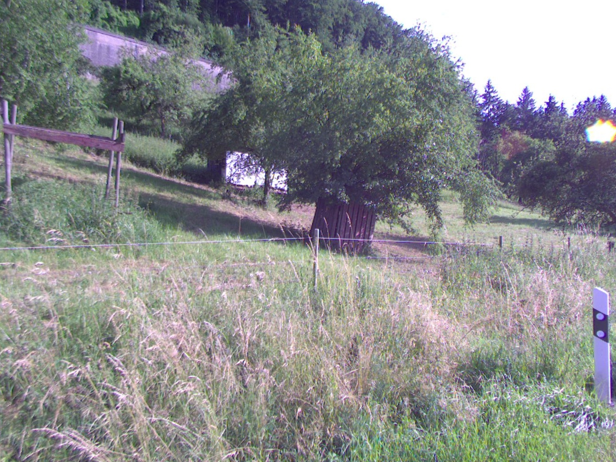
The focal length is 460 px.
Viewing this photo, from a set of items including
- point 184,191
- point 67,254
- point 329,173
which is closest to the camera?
point 67,254

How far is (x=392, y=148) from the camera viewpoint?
11851 mm

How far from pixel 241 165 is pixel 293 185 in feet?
26.2

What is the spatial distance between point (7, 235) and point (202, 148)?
11641 millimetres

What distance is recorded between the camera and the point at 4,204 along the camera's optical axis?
270 inches

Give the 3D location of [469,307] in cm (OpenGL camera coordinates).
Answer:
(234, -106, -666)

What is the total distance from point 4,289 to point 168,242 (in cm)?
332

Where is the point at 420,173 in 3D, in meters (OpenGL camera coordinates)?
(2.84, 1.40, -11.70)

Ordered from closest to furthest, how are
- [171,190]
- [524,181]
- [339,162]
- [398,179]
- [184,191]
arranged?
[398,179], [339,162], [171,190], [184,191], [524,181]

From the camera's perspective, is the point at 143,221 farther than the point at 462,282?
Yes

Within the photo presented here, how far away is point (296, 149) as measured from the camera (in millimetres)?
12366

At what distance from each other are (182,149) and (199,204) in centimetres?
441

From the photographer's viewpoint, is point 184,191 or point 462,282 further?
point 184,191

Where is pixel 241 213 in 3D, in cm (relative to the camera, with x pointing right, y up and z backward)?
(-234, 61, -1599)

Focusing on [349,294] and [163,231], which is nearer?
[349,294]

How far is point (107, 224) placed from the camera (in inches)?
304

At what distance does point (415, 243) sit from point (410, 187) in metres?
5.90

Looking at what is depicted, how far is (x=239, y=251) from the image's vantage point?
8625mm

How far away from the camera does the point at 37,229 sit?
6881mm

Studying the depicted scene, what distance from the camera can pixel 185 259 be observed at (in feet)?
24.7

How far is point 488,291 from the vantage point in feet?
26.8

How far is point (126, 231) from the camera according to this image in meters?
7.89

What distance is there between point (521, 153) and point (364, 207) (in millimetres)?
54461
